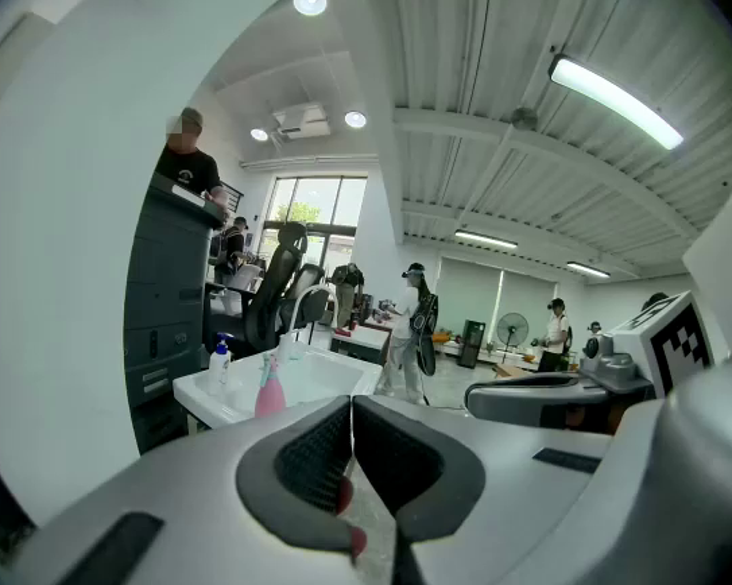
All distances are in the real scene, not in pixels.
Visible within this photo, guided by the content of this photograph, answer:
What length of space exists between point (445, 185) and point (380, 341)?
2.481 metres

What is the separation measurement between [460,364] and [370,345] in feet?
12.665

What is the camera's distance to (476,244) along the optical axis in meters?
4.893

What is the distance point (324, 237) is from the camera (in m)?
5.992

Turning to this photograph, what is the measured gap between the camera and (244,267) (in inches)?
63.84

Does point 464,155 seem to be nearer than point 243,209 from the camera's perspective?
Yes

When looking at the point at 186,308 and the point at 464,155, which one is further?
the point at 464,155

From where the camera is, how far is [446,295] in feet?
16.974

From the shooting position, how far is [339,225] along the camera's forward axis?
19.152 ft

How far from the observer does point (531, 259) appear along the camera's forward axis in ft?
15.602

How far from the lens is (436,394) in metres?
2.726

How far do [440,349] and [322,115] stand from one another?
6.407 m

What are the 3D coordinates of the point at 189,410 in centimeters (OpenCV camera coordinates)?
(-44.1, 30.0, 35.8)

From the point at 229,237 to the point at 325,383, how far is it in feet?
8.519

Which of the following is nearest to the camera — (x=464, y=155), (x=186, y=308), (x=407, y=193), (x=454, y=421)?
(x=454, y=421)

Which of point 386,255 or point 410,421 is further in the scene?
point 386,255

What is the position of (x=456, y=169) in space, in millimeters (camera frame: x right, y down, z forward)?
(1171, -1570, 2288)

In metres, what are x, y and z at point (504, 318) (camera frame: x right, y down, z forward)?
(3.626, 0.663, 4.781)

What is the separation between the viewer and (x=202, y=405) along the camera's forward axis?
349 millimetres

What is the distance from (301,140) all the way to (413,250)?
15.125 feet

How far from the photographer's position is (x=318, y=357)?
3.029ft

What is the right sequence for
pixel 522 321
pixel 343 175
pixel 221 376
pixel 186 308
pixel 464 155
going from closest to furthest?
pixel 221 376 → pixel 186 308 → pixel 464 155 → pixel 522 321 → pixel 343 175

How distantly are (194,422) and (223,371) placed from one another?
192mm
